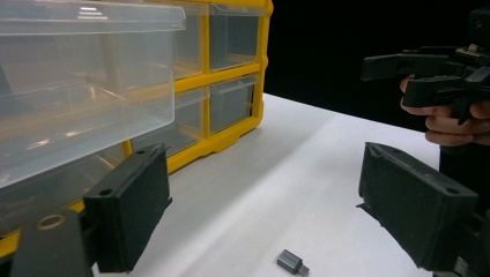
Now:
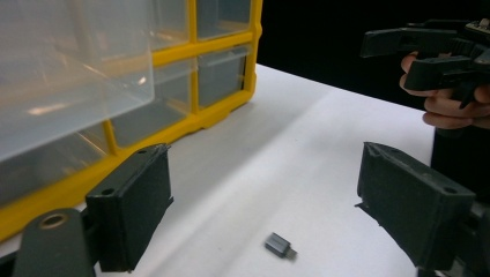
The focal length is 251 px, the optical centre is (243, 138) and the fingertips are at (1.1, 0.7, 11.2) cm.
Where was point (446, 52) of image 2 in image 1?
[440, 74]
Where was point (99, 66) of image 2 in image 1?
[125, 93]
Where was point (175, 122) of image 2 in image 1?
[187, 146]
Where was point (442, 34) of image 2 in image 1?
[435, 58]
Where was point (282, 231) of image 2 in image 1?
[293, 248]
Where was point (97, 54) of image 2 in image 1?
[124, 83]
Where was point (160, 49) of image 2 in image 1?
[176, 78]
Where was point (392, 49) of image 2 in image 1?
[390, 72]
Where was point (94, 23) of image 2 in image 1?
[127, 56]
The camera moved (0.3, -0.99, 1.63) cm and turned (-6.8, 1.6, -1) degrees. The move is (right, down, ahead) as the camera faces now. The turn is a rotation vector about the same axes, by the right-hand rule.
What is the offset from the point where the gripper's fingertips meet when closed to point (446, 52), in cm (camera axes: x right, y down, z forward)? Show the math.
Same point in image 1: (440, 74)
Lens distortion: small
Corrected for the turn = (440, 74) rotated by (6.8, -1.6, 1) degrees = (437, 46)
Parallax in x = 437 - 446 = -9 px, too small to triangulate
Depth ~ 24.0 cm
Right of the camera ~ 19.6 cm
Down from the camera ~ -8.3 cm
Offset = (right, down, depth) - fingertips = (19.6, -8.3, 24.0) - (1.1, 0.7, 11.2) = (18.5, -9.0, 12.8) cm
Between the fingers? no
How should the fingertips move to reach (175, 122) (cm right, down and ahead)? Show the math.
Same point in image 1: (187, 146)
Lens distortion: small
Corrected for the turn = (187, 146) rotated by (6.8, -1.6, 1) degrees = (180, 115)
Parallax in y = 115 - 122 = -7 px, too small to triangulate
Depth ~ 32.6 cm
Right of the camera ~ -9.0 cm
Down from the camera ~ -2.0 cm
Offset = (right, down, depth) - fingertips = (-9.0, -2.0, 32.6) - (1.1, 0.7, 11.2) = (-10.1, -2.7, 21.4) cm
Between the fingers? no
